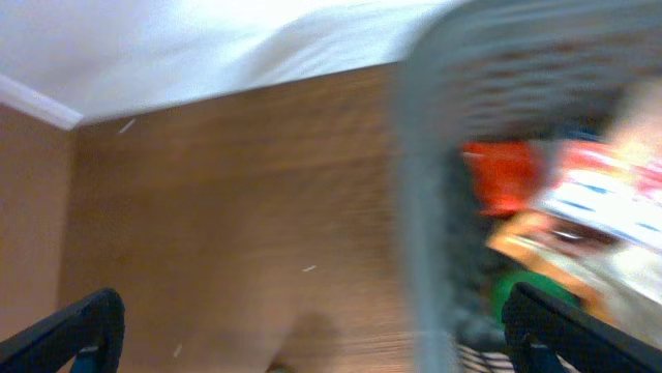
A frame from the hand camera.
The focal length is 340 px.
Need to know the nearer one: pixel (539,143) or pixel (51,63). Reply in plain English.
=> Pixel (539,143), by the look of it.
Distance between pixel (167,76) and pixel (36,155) please
Reply in plain English.
=> Just about 26.7 cm.
Estimate depth: pixel (36,155). Reply in plain English.
=> The camera is 55.0 cm from pixel (36,155).
Where along the depth axis is pixel (90,50), counting from the camera? Reply in plain English.
=> Roughly 44.3 cm from the viewpoint.
